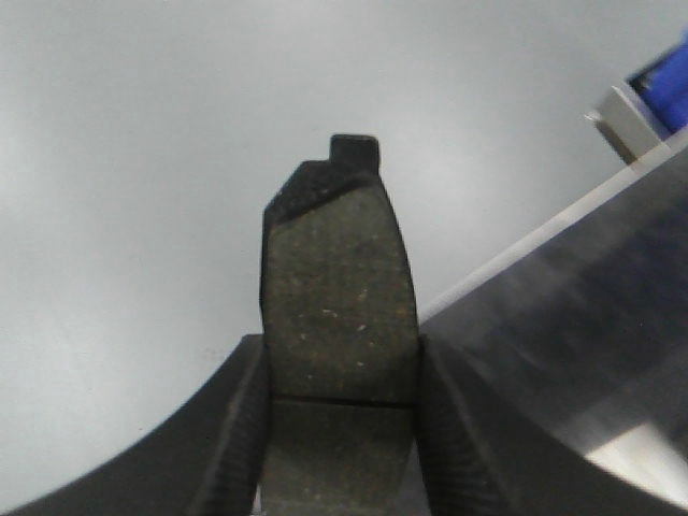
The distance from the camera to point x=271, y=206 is 123 millimeters.
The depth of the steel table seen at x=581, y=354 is 342 millimeters.
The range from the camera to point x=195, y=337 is 1129 millimeters.
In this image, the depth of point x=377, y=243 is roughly 116 millimeters.
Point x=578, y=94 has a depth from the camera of 1211 millimeters.
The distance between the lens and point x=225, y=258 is 1169 millimeters.
